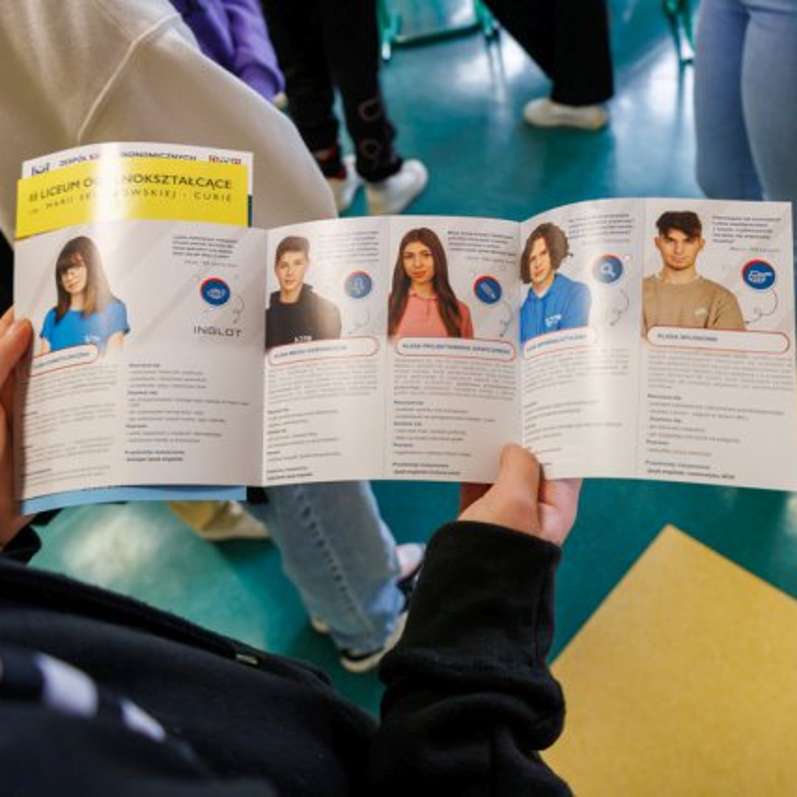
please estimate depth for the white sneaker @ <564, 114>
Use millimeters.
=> 1986
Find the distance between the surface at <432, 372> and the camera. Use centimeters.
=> 62.8
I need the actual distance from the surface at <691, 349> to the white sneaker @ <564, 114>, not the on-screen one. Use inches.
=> 60.3
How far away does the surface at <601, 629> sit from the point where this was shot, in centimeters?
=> 112.4
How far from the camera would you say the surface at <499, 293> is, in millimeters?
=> 647
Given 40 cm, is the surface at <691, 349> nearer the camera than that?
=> no
